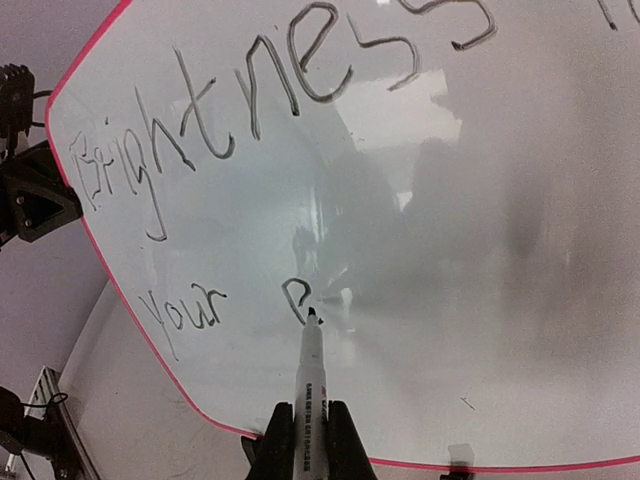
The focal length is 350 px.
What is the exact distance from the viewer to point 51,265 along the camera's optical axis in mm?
544

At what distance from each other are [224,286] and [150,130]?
9.0 centimetres

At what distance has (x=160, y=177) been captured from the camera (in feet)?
0.541

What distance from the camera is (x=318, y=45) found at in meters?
0.104

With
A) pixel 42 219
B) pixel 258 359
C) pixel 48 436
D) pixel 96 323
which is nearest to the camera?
pixel 258 359

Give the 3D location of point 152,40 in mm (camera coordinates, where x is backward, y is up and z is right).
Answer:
(-127, 92, -73)

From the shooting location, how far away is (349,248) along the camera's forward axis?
136mm

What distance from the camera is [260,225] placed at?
0.492 feet

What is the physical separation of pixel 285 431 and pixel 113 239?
19.5 cm

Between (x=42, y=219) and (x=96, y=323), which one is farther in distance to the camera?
(x=96, y=323)

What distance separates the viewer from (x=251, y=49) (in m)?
0.114

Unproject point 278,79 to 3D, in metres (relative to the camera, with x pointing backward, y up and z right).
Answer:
(-0.115, 0.059, -0.012)

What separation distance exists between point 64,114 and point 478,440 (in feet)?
1.061

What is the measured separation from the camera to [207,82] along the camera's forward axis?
0.419 feet

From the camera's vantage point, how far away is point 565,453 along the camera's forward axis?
130mm

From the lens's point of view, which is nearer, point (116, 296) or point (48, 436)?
point (48, 436)

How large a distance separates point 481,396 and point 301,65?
162mm

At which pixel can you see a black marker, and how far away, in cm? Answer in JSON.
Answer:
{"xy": [310, 390], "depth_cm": 9.6}
